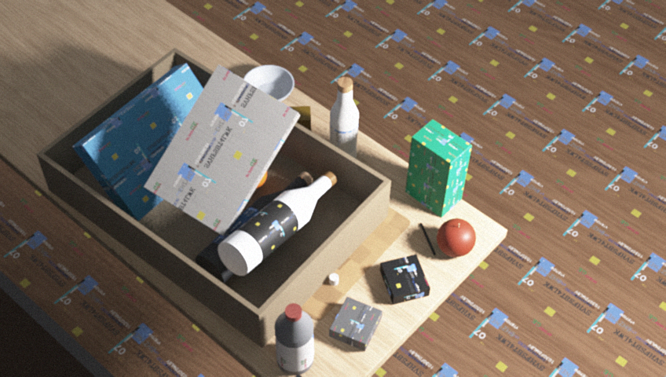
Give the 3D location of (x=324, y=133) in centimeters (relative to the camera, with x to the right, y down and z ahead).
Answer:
(-1.8, -12.2, 218.2)

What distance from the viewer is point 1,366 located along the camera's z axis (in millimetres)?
2157

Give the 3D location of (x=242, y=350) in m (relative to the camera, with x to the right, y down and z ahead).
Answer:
(-0.172, 0.307, 1.844)

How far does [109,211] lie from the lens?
1.91 metres

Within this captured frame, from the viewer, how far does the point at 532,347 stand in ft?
9.57

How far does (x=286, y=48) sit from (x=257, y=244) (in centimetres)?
197.4

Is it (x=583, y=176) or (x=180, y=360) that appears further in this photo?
(x=583, y=176)

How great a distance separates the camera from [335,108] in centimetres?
200.8

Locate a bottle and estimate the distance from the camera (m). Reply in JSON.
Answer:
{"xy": [344, 119], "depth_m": 2.011}

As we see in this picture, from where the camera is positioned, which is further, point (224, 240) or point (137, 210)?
point (137, 210)

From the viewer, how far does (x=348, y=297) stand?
6.191 ft

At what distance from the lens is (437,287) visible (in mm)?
1937

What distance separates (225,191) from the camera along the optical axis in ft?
6.11

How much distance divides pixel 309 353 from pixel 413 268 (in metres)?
0.29

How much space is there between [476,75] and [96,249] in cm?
151.3

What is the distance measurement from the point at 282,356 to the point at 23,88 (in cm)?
95.6

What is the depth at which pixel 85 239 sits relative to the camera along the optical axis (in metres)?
3.14

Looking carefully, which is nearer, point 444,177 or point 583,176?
point 444,177
